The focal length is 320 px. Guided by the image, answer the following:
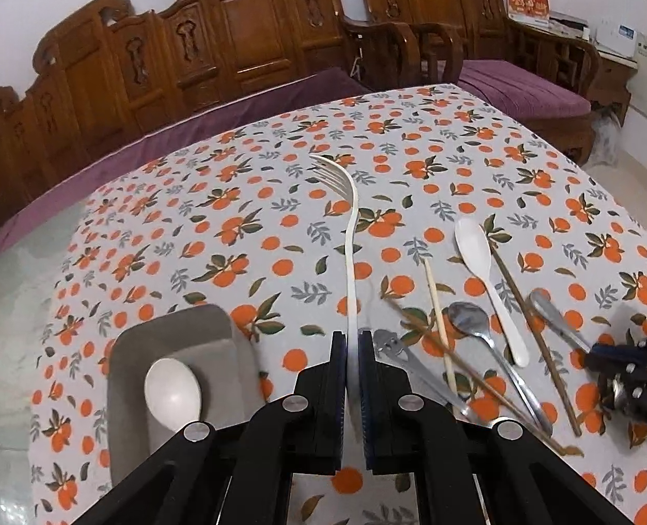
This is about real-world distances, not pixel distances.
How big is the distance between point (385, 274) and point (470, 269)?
0.265ft

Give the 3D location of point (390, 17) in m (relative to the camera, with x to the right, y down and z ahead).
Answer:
(0.244, -0.995, 0.984)

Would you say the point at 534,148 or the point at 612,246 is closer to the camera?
the point at 612,246

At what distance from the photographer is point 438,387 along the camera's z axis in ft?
0.706

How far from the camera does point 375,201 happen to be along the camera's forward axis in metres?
0.362

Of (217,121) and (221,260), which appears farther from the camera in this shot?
(217,121)

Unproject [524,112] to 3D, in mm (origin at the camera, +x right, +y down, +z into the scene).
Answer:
(577, -445, 717)

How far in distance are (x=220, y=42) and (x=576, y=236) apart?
123.7 cm

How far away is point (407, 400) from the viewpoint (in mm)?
79

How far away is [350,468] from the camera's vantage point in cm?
18.9

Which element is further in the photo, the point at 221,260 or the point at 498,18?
the point at 498,18

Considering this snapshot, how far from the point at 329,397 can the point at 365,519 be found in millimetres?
158

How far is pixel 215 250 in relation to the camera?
35.4cm

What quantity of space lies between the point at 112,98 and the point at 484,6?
1.642 meters

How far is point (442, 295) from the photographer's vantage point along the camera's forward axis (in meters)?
0.267

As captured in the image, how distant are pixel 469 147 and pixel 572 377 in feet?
1.153

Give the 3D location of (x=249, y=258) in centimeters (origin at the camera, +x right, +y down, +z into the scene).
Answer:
(-8.0, -0.4, 33.5)

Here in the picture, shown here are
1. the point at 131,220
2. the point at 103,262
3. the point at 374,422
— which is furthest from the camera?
the point at 131,220

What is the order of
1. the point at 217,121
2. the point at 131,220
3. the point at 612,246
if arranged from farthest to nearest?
the point at 217,121 → the point at 131,220 → the point at 612,246

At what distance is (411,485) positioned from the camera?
17.2 cm

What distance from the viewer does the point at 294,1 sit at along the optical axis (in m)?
0.894

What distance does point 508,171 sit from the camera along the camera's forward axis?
368 mm

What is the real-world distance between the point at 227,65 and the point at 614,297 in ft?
4.197
